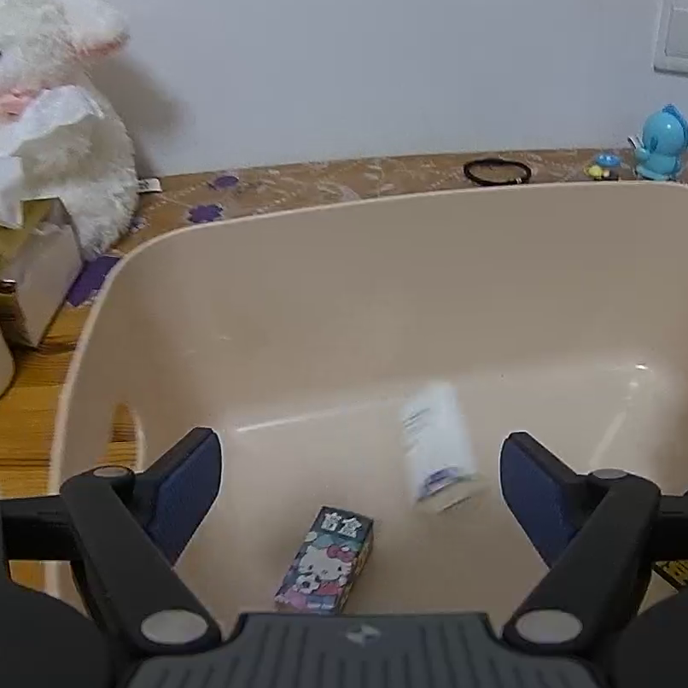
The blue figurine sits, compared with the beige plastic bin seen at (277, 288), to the right in the photo.
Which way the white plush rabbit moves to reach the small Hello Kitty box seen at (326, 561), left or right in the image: right.
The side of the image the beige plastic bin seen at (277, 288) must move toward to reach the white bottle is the right.
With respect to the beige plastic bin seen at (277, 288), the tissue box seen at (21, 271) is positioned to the left in the frame.
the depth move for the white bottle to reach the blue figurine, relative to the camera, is farther
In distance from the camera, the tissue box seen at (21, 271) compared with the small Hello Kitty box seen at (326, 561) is farther.
